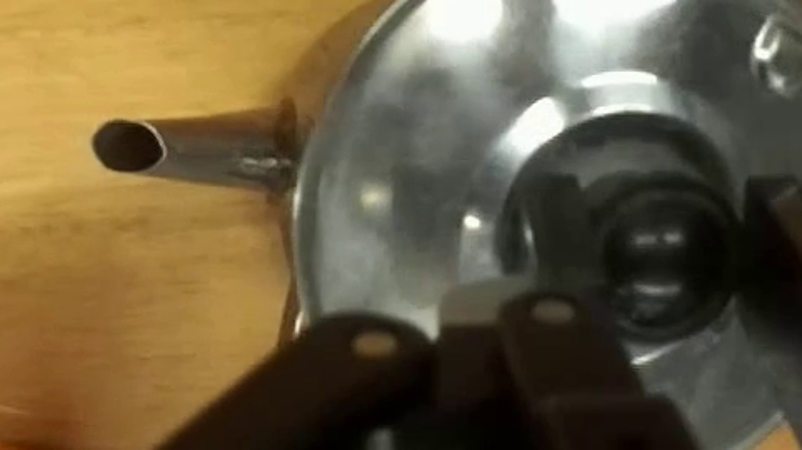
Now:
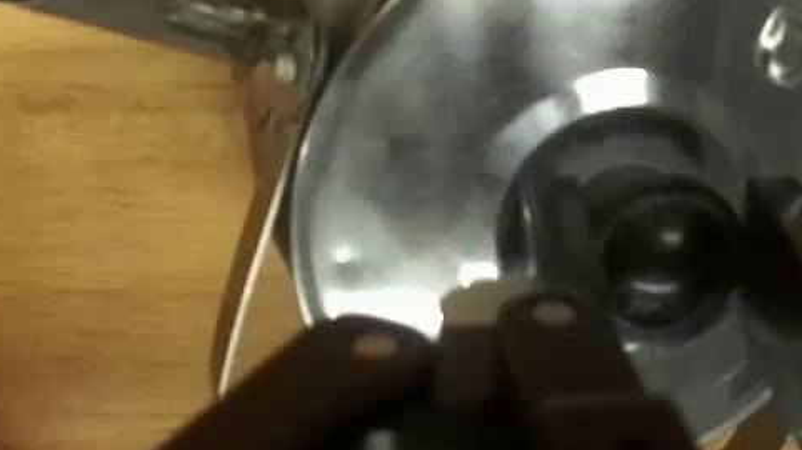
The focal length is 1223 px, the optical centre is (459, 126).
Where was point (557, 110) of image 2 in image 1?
moved
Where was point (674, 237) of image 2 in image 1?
moved
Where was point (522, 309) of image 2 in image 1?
on the gripper
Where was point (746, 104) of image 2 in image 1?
moved
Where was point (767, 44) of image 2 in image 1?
moved
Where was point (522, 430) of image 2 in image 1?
on the gripper
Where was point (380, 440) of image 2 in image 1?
on the gripper
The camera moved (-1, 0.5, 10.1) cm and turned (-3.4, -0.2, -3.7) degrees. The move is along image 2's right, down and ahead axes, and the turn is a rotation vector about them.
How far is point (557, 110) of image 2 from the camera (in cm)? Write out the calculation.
Same point in image 1: it moved, so can't triangulate
Depth ≈ 17.4 cm
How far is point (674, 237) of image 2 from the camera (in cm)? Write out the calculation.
Same point in image 1: it moved, so can't triangulate
Depth ≈ 15.9 cm
